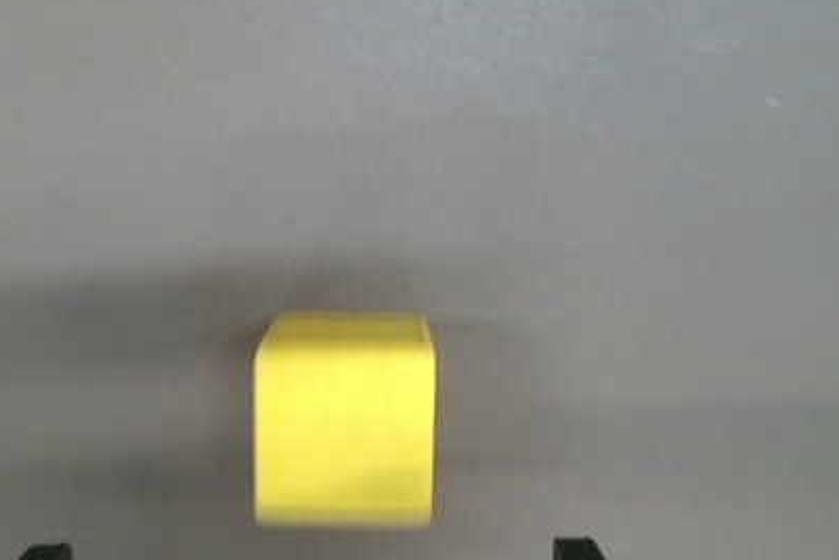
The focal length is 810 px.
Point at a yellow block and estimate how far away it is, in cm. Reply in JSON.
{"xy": [347, 382], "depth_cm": 19.5}
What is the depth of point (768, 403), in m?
0.250
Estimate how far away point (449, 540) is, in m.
0.256
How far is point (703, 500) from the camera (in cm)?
25.4
